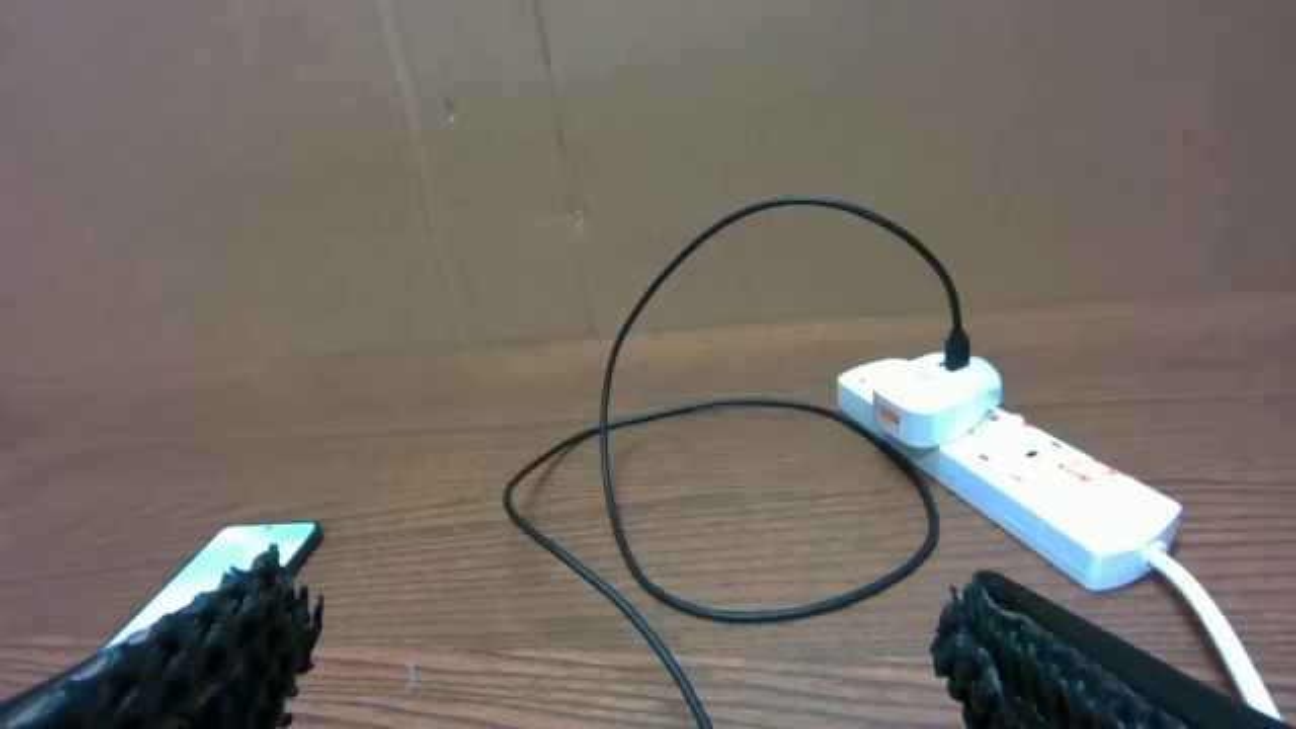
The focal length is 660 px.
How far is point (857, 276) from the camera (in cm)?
59.8
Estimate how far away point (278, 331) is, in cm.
72.0
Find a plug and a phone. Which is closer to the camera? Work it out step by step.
Plug: pixel (934, 403), depth ≈ 36.8 cm
Phone: pixel (239, 543), depth ≈ 41.6 cm
Comparison: 36.8 < 41.6
Answer: plug
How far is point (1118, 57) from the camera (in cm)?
49.7
